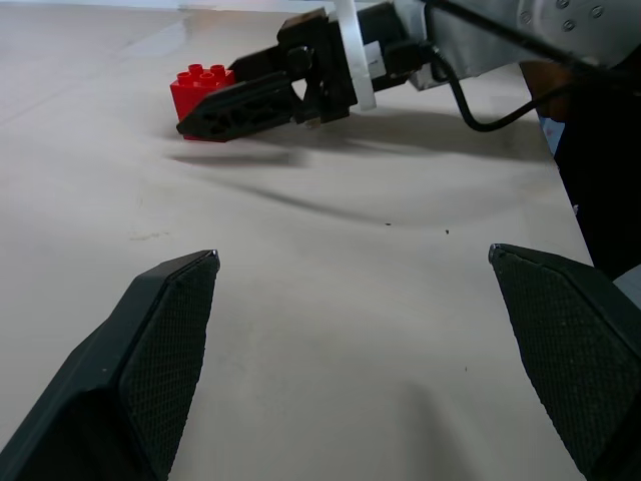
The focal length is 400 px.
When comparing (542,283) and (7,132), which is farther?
(7,132)

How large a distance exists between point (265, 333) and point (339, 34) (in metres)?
0.16

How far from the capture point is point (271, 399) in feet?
0.41

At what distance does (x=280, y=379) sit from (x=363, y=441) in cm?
3.2

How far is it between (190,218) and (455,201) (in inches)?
5.28

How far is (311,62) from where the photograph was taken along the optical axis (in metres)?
0.22

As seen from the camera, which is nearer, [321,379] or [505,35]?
[321,379]

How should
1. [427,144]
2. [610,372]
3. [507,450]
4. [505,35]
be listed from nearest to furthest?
[610,372]
[507,450]
[505,35]
[427,144]

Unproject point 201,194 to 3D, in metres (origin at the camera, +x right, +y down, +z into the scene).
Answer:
(-0.063, -0.024, 0.210)

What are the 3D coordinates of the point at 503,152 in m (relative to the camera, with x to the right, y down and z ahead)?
(0.112, -0.055, 0.243)

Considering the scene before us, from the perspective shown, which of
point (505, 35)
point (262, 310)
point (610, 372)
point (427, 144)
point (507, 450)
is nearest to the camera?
point (610, 372)

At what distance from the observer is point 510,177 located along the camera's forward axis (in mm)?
221

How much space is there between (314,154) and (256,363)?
0.469 feet

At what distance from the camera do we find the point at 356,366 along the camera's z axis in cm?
13.3

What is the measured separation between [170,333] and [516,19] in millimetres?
226

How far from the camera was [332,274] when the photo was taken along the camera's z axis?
16.5 cm

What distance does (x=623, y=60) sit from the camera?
0.661 ft

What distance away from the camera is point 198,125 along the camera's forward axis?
238mm

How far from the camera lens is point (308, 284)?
0.16 m

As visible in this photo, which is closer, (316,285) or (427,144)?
(316,285)

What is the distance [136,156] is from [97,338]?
0.21 metres

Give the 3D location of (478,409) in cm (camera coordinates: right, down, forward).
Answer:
(4.8, 5.2, 12.1)

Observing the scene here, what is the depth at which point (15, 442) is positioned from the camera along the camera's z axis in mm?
51
